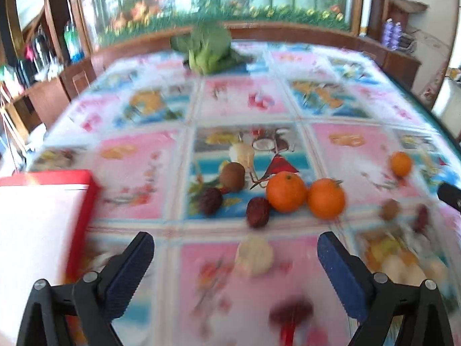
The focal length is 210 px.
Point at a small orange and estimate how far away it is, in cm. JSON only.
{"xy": [401, 163], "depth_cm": 17.7}
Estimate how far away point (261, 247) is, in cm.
13.8
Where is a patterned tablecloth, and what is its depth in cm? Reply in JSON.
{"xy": [244, 101], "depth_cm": 28.9}
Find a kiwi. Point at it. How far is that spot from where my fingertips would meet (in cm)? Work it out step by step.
Where the fingertips would meet: at (234, 231), depth ≈ 13.1 cm
Kiwi: at (233, 176), depth ≈ 17.3 cm
Ahead = object depth - fingertip depth = 17.3 - 13.1 = 4.2 cm
Right of the fingertips ≈ -0.1 cm
Down from the fingertips ≈ -3.6 cm
Straight-line distance = √(ahead² + right² + down²) = √(4.2² + (-0.1)² + (-3.6)²) = 5.5 cm
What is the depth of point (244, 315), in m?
0.118
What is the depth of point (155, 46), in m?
0.983
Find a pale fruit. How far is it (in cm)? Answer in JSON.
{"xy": [254, 255], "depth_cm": 13.3}
